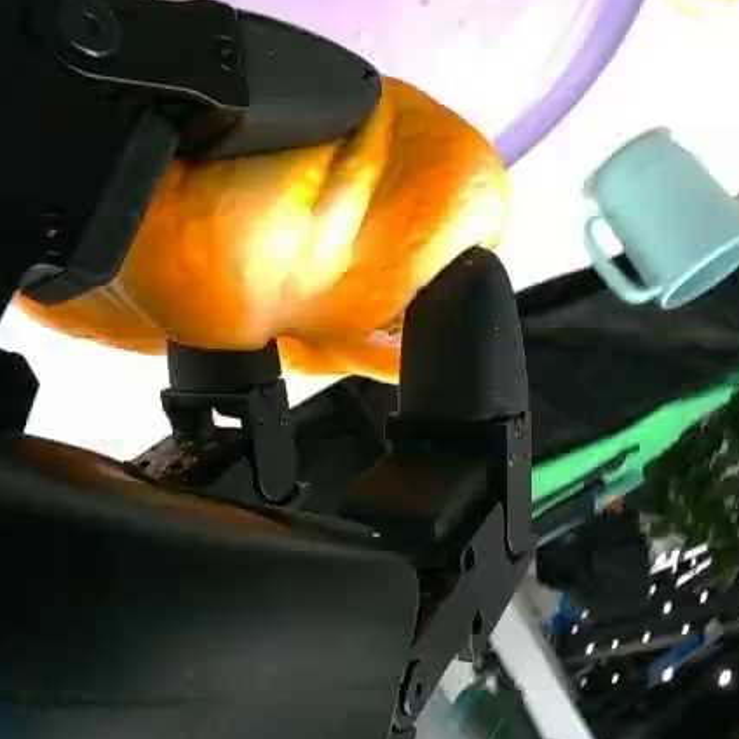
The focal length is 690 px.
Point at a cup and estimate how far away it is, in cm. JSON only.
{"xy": [664, 220], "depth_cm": 42.1}
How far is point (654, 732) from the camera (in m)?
5.21
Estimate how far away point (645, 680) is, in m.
5.21
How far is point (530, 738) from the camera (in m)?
0.79
